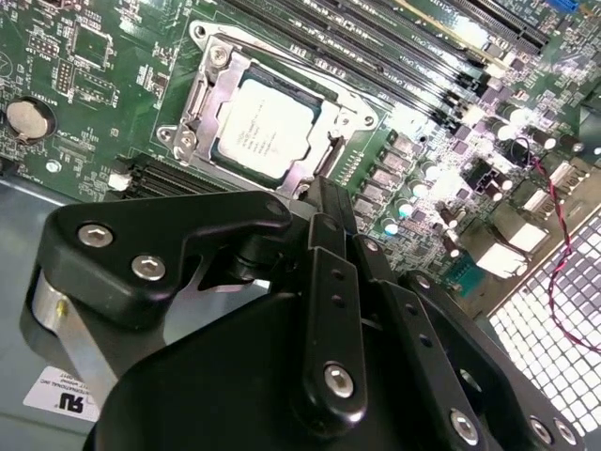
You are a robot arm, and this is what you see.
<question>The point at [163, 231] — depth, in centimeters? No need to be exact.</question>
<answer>8 cm</answer>
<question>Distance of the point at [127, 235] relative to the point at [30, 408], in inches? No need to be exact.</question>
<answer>4 in</answer>
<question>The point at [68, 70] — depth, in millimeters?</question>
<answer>187 mm</answer>
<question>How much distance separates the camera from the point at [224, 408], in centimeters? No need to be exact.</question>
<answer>6 cm</answer>
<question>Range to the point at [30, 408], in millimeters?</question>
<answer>132 mm</answer>
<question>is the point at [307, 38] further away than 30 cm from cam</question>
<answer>No</answer>
